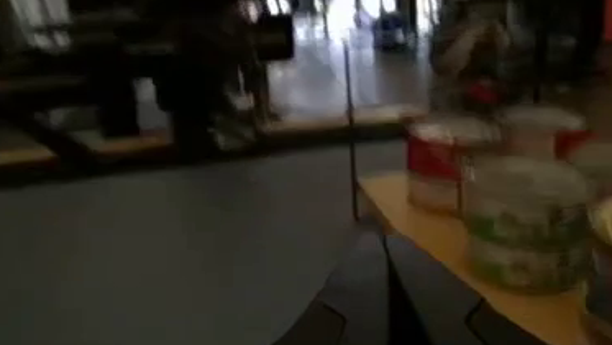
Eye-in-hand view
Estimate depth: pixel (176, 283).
462 millimetres
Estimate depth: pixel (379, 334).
66 millimetres
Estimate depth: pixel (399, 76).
4039 millimetres
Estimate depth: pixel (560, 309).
310 millimetres
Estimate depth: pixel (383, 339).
64 millimetres
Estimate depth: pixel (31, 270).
506 millimetres
